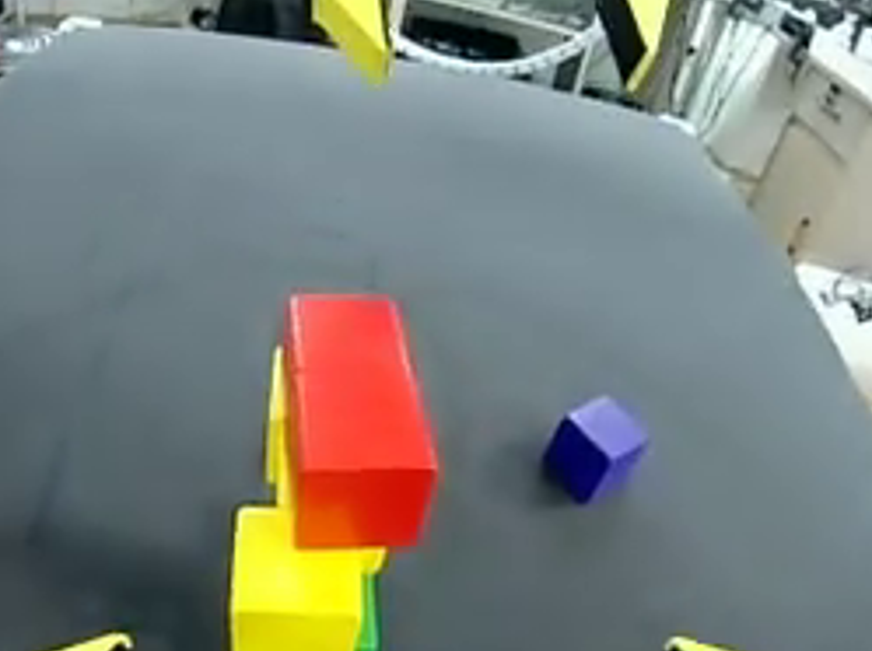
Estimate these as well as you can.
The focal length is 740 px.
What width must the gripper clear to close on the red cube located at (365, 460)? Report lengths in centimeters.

3.1

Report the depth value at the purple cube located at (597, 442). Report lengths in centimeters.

30.9

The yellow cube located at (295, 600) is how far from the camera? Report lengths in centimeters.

16.5

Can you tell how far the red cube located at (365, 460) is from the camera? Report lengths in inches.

6.2

